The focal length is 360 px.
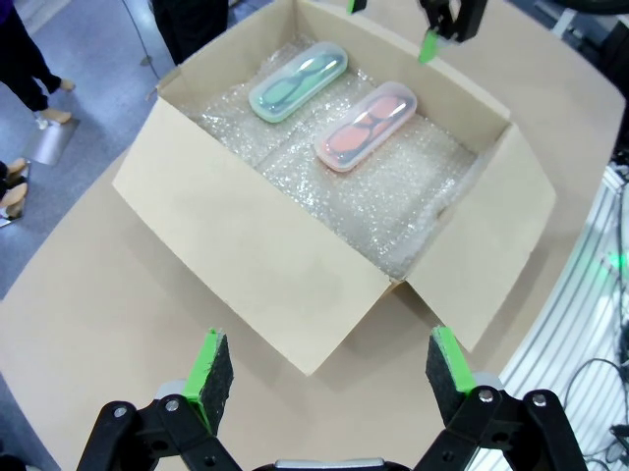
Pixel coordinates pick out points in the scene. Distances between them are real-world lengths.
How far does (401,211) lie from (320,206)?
0.330ft

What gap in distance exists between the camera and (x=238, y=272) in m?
0.351

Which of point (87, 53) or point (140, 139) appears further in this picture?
point (87, 53)

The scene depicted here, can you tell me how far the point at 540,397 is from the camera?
8.8 centimetres

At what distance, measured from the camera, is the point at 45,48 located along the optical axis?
1.795 metres

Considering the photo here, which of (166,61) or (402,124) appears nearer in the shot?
(402,124)

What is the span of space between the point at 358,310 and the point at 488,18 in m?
0.654

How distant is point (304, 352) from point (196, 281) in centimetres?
16.8

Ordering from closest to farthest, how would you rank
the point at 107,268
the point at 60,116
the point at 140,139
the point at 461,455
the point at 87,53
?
the point at 461,455
the point at 140,139
the point at 107,268
the point at 60,116
the point at 87,53

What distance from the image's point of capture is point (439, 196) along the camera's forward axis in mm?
436

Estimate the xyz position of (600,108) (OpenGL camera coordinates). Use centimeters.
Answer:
(57.7, 26.7, -51.2)

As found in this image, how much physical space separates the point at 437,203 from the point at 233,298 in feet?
0.884

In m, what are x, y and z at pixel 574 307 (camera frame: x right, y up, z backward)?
(0.503, -0.129, -0.551)

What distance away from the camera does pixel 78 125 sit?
156.0 cm

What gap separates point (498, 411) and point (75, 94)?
2312mm

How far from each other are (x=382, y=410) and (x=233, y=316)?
0.207 m

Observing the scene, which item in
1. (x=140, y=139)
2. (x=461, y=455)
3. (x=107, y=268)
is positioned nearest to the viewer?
(x=461, y=455)

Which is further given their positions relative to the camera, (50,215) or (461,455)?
(50,215)

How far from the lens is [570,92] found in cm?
51.7

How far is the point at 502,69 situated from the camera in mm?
521

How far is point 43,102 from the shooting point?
138.8cm

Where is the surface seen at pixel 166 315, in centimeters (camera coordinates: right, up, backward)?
(-18.1, -9.1, -40.5)

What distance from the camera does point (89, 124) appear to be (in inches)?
61.33
